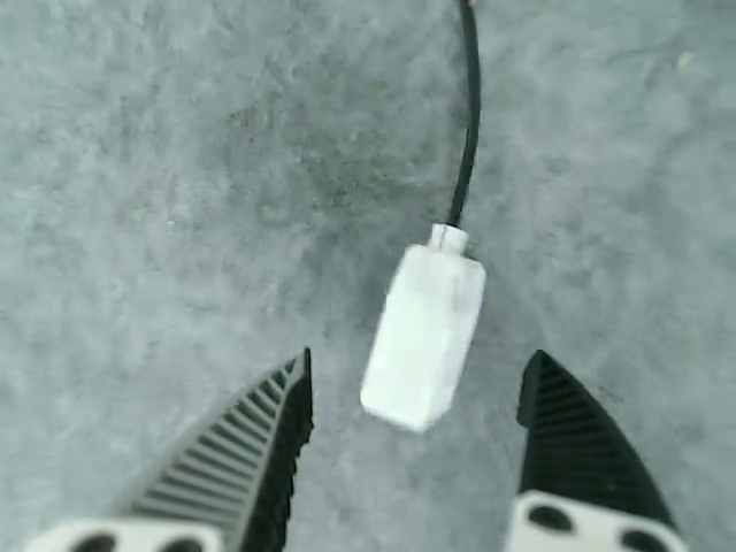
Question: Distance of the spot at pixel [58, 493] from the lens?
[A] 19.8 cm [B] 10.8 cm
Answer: A

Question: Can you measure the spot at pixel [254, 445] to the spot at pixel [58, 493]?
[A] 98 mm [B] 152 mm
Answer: B

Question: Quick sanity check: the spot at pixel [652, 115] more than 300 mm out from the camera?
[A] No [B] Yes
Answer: A

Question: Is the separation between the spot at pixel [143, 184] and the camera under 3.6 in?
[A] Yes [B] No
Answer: B

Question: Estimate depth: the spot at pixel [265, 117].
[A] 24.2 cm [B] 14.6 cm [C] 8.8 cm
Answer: B

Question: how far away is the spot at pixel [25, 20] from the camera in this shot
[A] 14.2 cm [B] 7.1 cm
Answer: A

